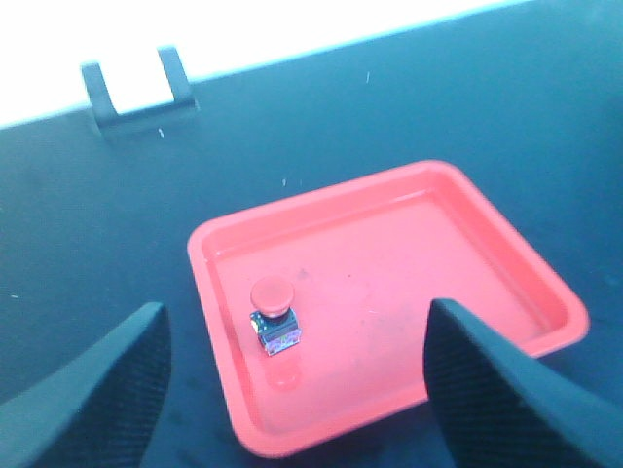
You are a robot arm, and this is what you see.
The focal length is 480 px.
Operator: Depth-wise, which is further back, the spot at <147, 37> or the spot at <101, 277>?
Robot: spot at <147, 37>
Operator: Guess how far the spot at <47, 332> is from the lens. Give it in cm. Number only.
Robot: 48.1
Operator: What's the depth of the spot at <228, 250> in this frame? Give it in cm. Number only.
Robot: 54.3
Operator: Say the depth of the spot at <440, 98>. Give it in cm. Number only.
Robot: 75.3
